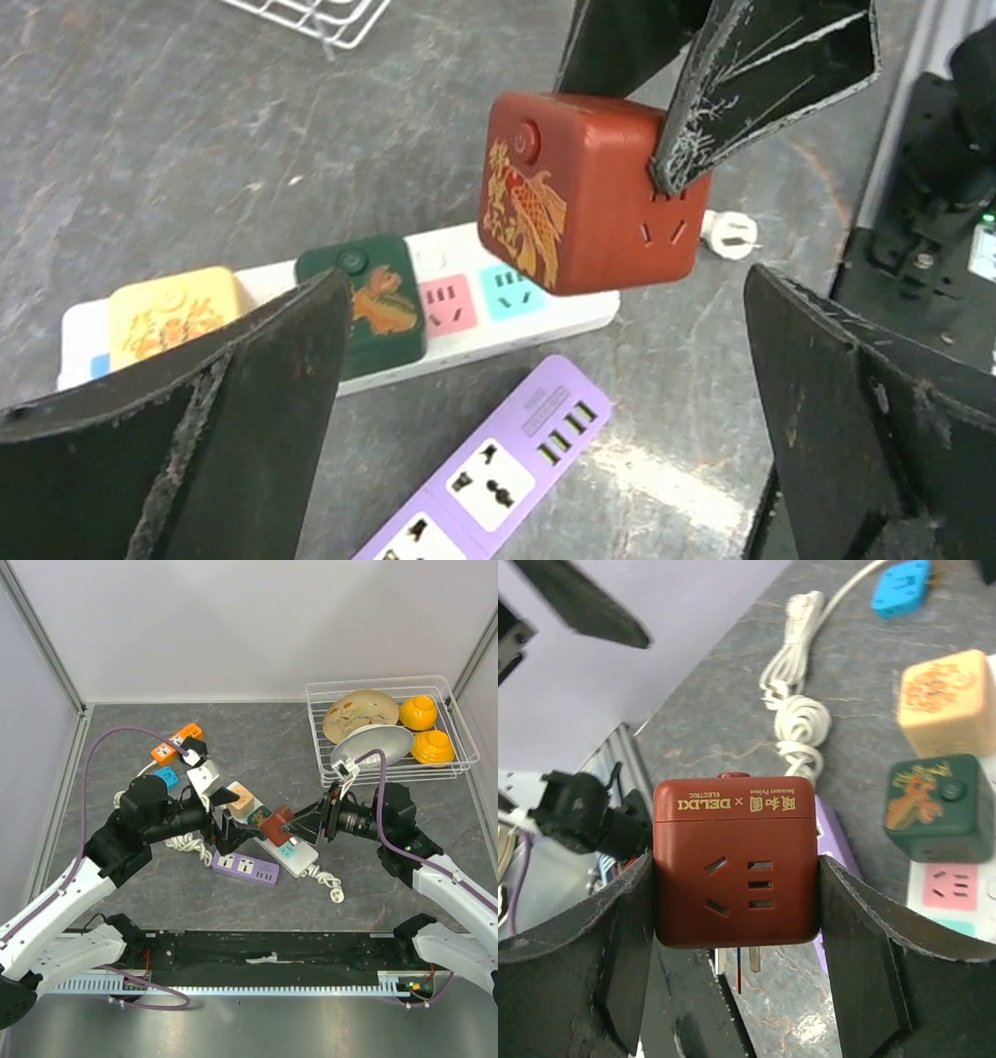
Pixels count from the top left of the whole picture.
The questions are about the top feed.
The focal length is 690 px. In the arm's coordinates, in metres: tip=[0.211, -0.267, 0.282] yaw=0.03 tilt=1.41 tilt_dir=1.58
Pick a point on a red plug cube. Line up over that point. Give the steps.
Red plug cube: pixel (588, 193)
Going straight down, the gripper lands at: (499, 460)
Gap right in the image ≈ 0.015 m
Gap up in the image ≈ 0.040 m
Image right, in the arm's axes = (cos(yaw), sin(yaw)) = (cos(0.03), sin(0.03)) = (1.000, 0.030)
Image up, in the arm's axes = (-sin(yaw), cos(yaw)) = (-0.030, 1.000)
Move = gap right * image right + gap up * image up = 0.015 * (1.000, 0.030) + 0.040 * (-0.030, 1.000) = (0.014, 0.040) m
Goal = tip + move = (0.211, -0.267) + (0.014, 0.040) = (0.225, -0.227) m
Length of the move = sqrt(0.014^2 + 0.040^2) = 0.042 m
Lined up already (within 0.02 m)? 0.042 >= 0.02, so no
